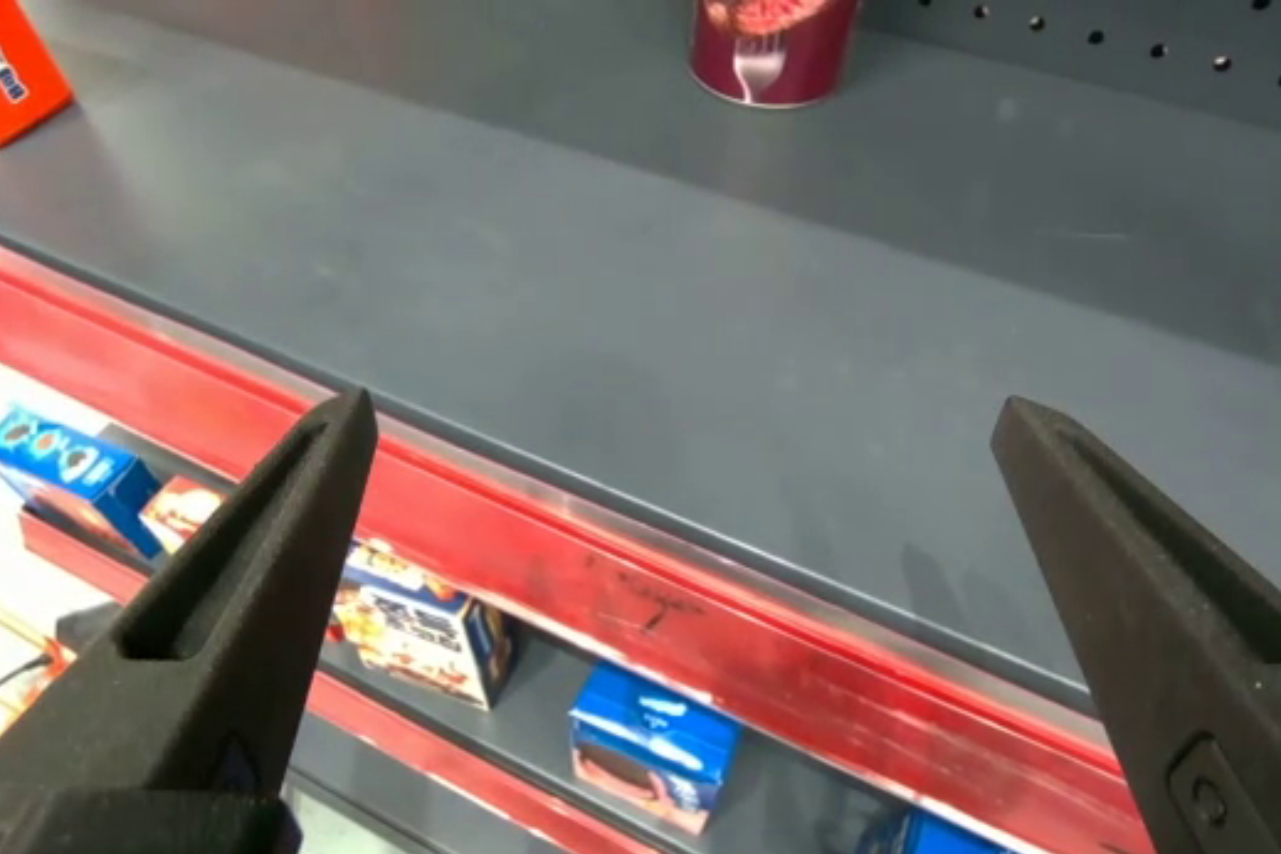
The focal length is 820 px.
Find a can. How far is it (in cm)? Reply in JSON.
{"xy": [771, 45], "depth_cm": 32.8}
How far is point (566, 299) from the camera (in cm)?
26.5
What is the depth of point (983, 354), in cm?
26.3
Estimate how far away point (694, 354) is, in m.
0.256
